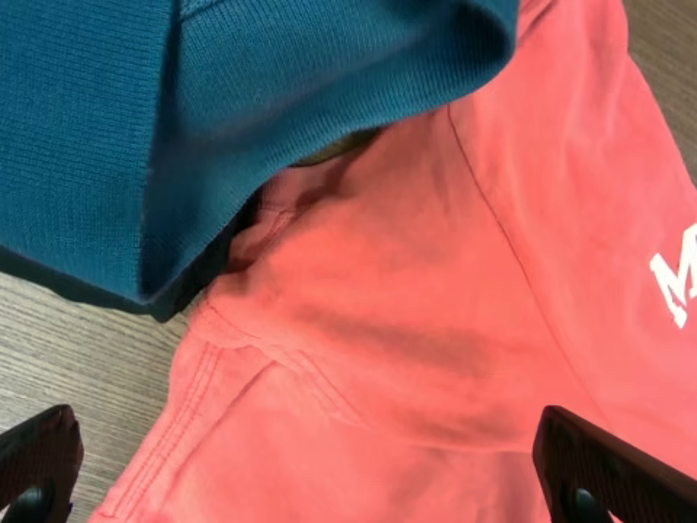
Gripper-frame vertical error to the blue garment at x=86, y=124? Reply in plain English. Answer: That's 5.3 centimeters up, gripper frame.
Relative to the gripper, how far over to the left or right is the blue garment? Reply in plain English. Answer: 5.1 centimeters to the left to line up with the blue garment.
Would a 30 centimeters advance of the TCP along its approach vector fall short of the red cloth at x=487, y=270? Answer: No
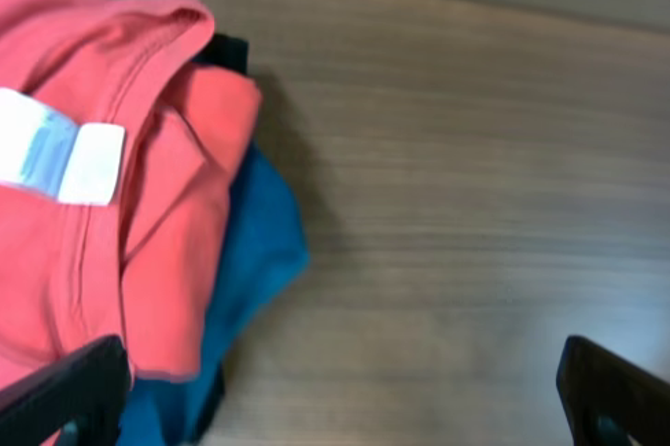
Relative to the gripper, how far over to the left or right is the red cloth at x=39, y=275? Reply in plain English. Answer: 12.7 centimeters to the left to line up with the red cloth.
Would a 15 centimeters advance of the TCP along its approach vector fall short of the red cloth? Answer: No
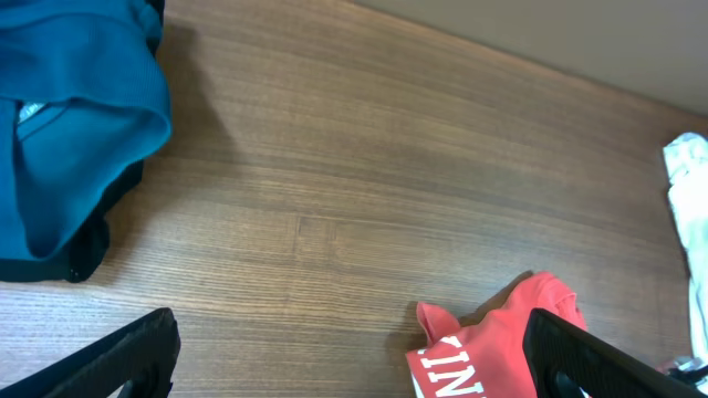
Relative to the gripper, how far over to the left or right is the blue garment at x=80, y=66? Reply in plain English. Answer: 17.5 centimeters to the left to line up with the blue garment.
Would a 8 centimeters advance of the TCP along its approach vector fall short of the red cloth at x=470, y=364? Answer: Yes
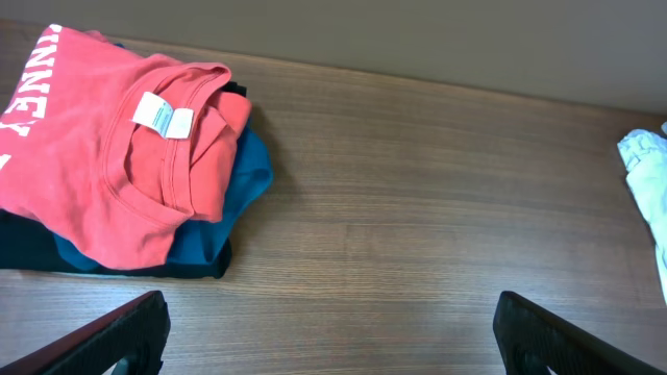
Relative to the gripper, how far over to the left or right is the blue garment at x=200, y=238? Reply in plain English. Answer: 13.9 centimeters to the left to line up with the blue garment.
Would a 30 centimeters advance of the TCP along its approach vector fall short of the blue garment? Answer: No
